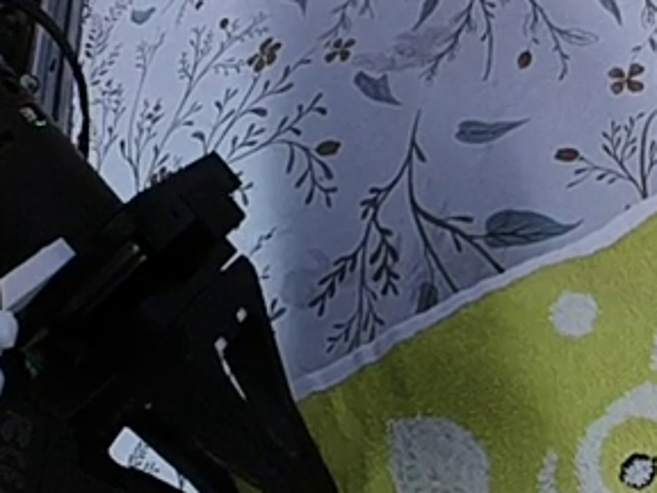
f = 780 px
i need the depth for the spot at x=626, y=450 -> 0.182 metres
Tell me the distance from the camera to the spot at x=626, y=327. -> 0.196 metres
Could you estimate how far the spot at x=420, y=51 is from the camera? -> 0.310 metres
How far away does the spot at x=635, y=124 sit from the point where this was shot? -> 0.241 metres
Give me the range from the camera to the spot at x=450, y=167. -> 0.273 metres
